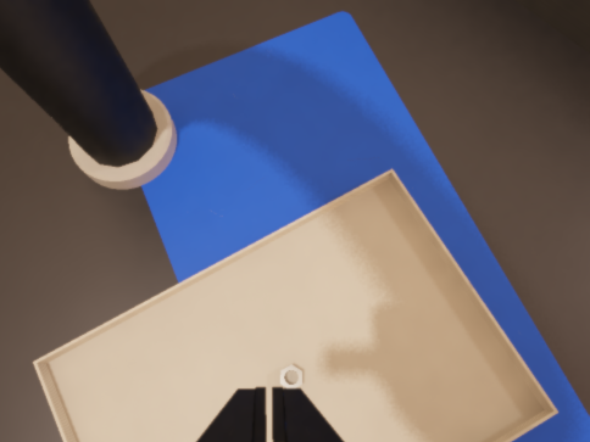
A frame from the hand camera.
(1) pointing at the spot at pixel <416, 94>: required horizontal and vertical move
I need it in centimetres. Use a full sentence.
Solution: In the plane at right angles to the fingers, the tool must move to align with the spot at pixel <416, 94> by 13.4 cm right and 10.1 cm up.
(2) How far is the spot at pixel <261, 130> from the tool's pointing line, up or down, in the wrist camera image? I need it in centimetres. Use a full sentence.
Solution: For the arm to point straight at the spot at pixel <261, 130>, its up/down shift in the gripper's own frame is 6.8 cm up.
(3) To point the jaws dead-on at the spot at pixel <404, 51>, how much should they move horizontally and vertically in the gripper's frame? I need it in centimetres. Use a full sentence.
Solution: To face the spot at pixel <404, 51> head-on, the hand should translate 12.7 cm right and 14.1 cm up.
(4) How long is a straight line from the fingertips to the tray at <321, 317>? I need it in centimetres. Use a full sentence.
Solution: The tray at <321, 317> lies roughly 29.5 cm from the fingertips.
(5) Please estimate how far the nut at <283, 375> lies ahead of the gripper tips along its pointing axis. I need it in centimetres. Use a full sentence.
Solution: Projected onto the approach axis, the distance from the fingertips to the nut at <283, 375> comes to 25.6 cm.
